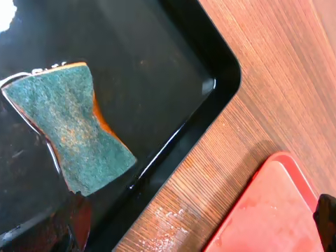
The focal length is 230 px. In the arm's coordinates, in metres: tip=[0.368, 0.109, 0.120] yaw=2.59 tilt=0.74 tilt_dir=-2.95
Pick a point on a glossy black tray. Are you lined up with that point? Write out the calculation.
Glossy black tray: pixel (189, 63)
Spot straight below the gripper: (130, 170)
Gap right in the picture ~ 0.068 m
Gap up in the picture ~ 0.102 m
Picture right, in the arm's axes = (cos(yaw), sin(yaw)) = (cos(2.59), sin(2.59)) = (-0.852, 0.524)
Picture up, in the arm's axes = (-sin(yaw), cos(yaw)) = (-0.524, -0.852)
Move = gap right * picture right + gap up * picture up = 0.068 * (-0.852, 0.524) + 0.102 * (-0.524, -0.852) = (-0.111, -0.051) m
Target = tip + move = (0.368, 0.109) + (-0.111, -0.051) = (0.257, 0.058) m
Length of the move = sqrt((-0.111)**2 + (-0.051)**2) = 0.122 m
Lined up (within 0.02 m)? 0.122 >= 0.02, so no
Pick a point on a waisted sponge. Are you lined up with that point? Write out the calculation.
Waisted sponge: pixel (73, 121)
Spot straight below the gripper: (130, 170)
Gap right in the picture ~ -0.041 m
Gap up in the picture ~ 0.037 m
Picture right, in the arm's axes = (cos(yaw), sin(yaw)) = (cos(2.59), sin(2.59)) = (-0.852, 0.524)
Picture up, in the arm's axes = (-sin(yaw), cos(yaw)) = (-0.524, -0.852)
Move = gap right * picture right + gap up * picture up = -0.041 * (-0.852, 0.524) + 0.037 * (-0.524, -0.852) = (0.016, -0.053) m
Target = tip + move = (0.368, 0.109) + (0.016, -0.053) = (0.384, 0.056) m
Length of the move = sqrt(0.016**2 + (-0.053)**2) = 0.055 m
Lined up (within 0.02 m)? 0.055 >= 0.02, so no
